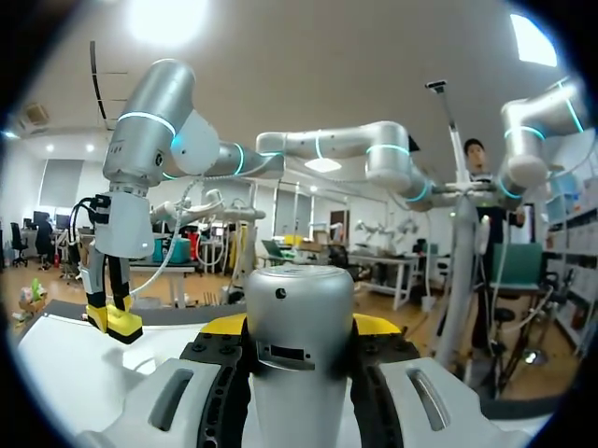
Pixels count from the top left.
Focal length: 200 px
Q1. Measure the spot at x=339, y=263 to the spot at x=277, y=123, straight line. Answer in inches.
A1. 94.5 in

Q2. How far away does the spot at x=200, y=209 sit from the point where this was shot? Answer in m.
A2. 1.221 m.

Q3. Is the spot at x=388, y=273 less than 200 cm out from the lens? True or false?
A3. False.

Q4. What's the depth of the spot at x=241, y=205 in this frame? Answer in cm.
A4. 199.6 cm.

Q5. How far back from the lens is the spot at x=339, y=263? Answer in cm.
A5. 314.2 cm or so.

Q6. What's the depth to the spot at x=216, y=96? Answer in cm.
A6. I'd estimate 188.1 cm.

